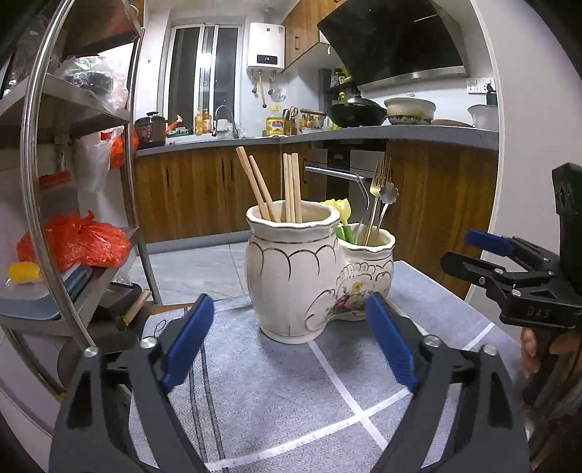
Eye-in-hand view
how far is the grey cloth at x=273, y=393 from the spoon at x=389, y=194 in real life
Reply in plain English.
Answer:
That's roughly 260 mm.
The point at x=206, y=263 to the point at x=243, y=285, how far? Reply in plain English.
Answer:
384 mm or so.
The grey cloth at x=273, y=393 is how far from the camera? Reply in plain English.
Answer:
Depth: 161 mm.
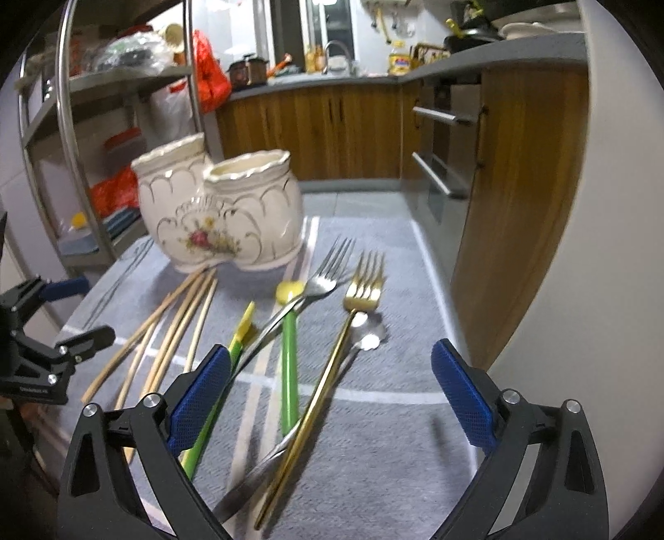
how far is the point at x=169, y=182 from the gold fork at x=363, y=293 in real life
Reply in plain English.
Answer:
That's roughly 194 mm.
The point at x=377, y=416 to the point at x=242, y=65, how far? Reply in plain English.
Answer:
1930 mm or so.
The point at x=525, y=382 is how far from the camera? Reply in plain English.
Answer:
Depth: 195 mm.
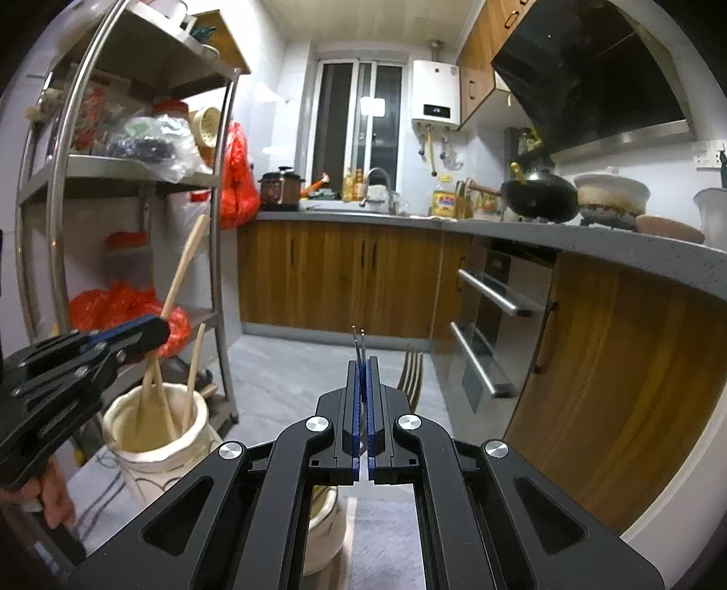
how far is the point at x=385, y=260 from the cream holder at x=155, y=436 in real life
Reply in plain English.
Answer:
That's roughly 1450 mm.
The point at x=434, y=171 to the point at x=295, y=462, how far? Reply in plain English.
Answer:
2130 mm or so.
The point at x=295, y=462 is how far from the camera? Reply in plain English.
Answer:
Depth: 63 mm.
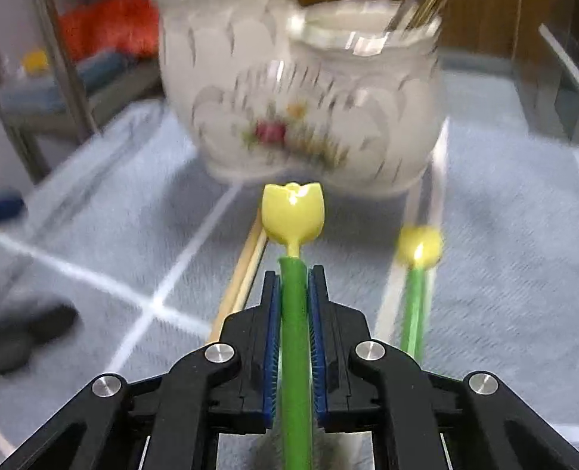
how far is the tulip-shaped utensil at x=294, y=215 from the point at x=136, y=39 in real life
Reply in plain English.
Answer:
That's roughly 620 mm.
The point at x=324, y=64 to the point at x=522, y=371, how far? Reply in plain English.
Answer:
169 mm or so.
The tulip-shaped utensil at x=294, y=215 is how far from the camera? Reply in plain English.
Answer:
Depth: 124 mm.
